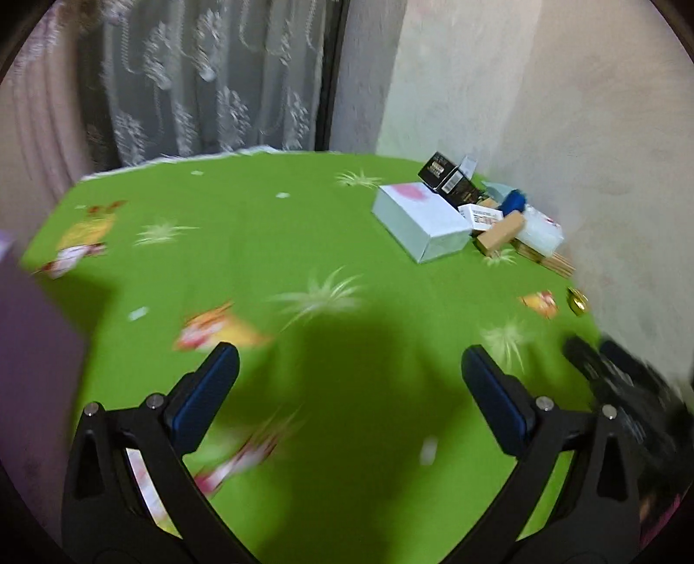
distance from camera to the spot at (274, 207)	0.265 metres
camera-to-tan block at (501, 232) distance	0.267 metres
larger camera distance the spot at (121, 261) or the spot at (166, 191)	The spot at (166, 191)
